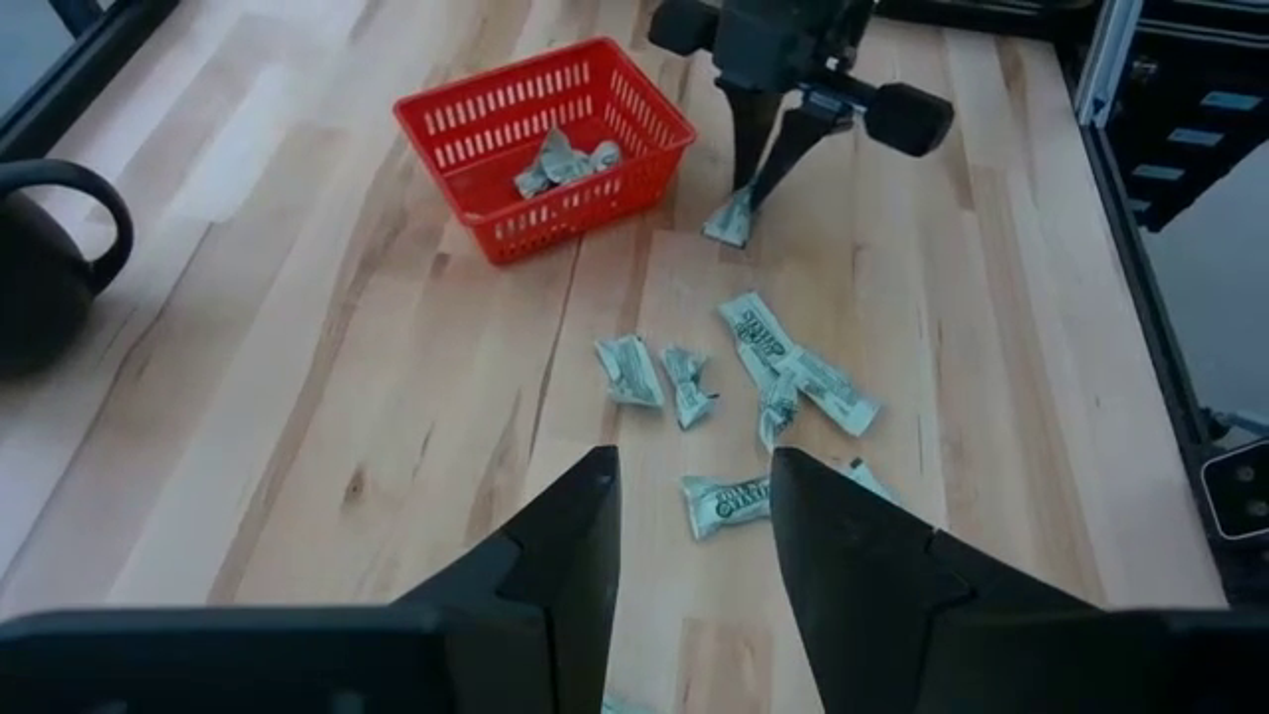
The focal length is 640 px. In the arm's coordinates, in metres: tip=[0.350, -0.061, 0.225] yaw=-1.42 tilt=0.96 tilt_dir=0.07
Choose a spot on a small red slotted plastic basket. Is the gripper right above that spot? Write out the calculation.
Small red slotted plastic basket: pixel (478, 121)
Going straight down, the gripper lands at: (611, 677)
Offset right in the picture ≈ -0.097 m
Offset up in the picture ≈ 0.321 m
Picture right, in the arm's axes = (cos(yaw), sin(yaw)) = (cos(-1.42), sin(-1.42)) = (0.150, -0.989)
Picture up, in the arm's axes = (-sin(yaw), cos(yaw)) = (0.989, 0.150)
Move = offset right × picture right + offset up × picture up = -0.097 × (0.150, -0.989) + 0.321 × (0.989, 0.150) = (0.303, 0.144) m
Goal = tip + move = (0.350, -0.061) + (0.303, 0.144) = (0.653, 0.083) m
Length of the move = √(0.303² + 0.144²) = 0.335 m
Lined up (within 0.02 m)? 0.335 ≥ 0.02, so no
